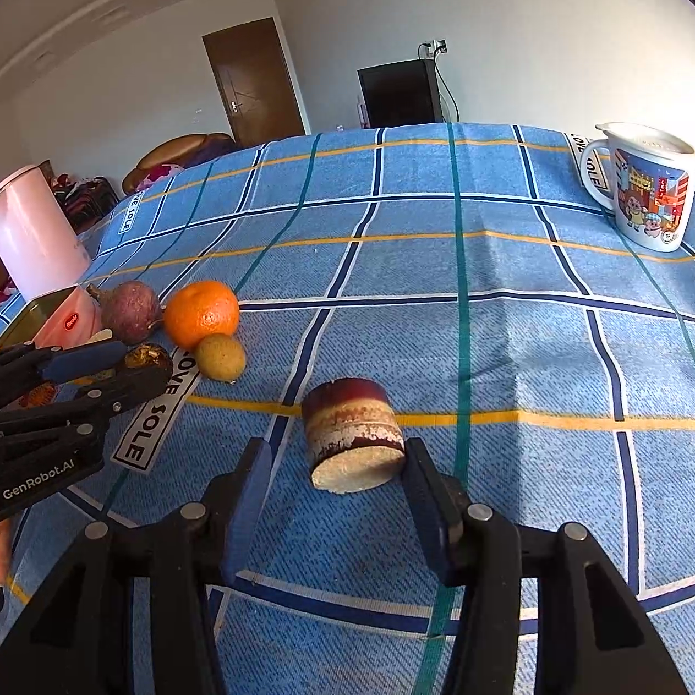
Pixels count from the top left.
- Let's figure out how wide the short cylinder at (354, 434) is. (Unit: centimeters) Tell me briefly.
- A gripper closing on the short cylinder at (354, 434) needs an opening of about 3.2 cm.
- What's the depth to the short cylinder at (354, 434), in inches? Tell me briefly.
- In camera coordinates, the short cylinder at (354, 434) has a depth of 4.1 in.
